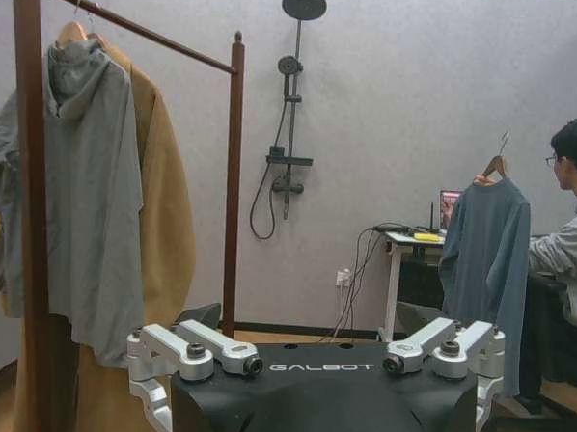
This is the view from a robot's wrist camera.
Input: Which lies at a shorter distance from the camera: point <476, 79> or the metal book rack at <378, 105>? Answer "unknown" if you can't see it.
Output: unknown
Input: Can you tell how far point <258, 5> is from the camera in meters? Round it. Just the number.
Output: 2.3
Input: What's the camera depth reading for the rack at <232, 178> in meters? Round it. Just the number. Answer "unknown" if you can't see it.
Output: 1.5
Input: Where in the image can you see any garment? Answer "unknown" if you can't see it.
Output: <485, 266>
